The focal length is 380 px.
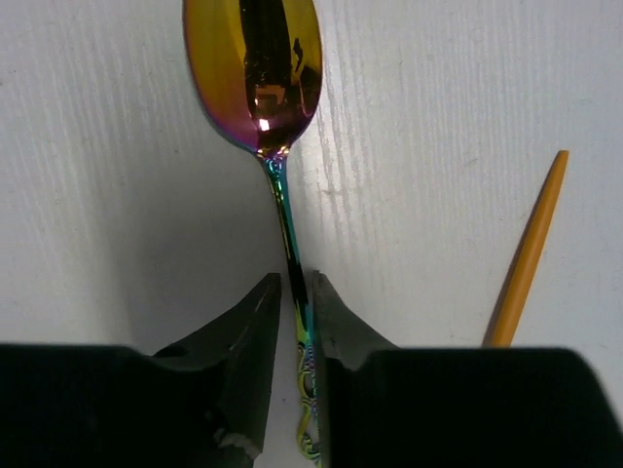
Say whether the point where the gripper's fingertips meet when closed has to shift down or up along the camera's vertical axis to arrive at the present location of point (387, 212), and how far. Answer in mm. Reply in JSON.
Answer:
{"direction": "up", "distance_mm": 27}

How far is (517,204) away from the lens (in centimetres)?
15.6

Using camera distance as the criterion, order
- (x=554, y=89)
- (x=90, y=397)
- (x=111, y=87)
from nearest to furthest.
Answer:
(x=90, y=397), (x=111, y=87), (x=554, y=89)

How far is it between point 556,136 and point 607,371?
0.117m

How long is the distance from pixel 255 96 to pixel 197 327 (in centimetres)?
8.9

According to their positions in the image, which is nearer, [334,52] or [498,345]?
[334,52]

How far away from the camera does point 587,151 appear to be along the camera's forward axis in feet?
0.509

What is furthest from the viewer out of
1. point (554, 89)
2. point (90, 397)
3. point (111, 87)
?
point (554, 89)

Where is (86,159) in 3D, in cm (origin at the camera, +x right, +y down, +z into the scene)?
(-7.8, -2.8, 13.0)

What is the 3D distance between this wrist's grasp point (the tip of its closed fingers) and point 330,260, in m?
0.016

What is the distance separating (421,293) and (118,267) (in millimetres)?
119

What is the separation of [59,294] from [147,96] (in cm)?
7.9

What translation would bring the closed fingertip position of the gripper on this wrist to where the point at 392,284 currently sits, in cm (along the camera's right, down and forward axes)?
(3.9, 0.2, 0.6)

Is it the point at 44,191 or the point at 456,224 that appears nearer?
the point at 44,191

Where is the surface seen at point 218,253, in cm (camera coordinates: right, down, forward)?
(-3.5, 0.5, 14.3)

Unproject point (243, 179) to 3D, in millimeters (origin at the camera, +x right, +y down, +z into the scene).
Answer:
(-25, -22, 139)

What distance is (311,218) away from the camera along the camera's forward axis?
0.477ft

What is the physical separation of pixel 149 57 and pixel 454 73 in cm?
10.8

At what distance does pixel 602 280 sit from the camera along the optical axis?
0.557ft

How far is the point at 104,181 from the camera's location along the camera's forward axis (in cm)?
13.2

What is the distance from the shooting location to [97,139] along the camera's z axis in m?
0.129

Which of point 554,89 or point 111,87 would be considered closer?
point 111,87

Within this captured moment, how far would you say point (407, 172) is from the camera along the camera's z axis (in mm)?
147

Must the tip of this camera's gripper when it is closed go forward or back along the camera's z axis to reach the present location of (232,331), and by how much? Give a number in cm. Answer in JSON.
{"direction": "back", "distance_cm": 6.2}

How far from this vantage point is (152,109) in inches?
5.11

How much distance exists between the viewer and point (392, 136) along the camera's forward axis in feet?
0.469
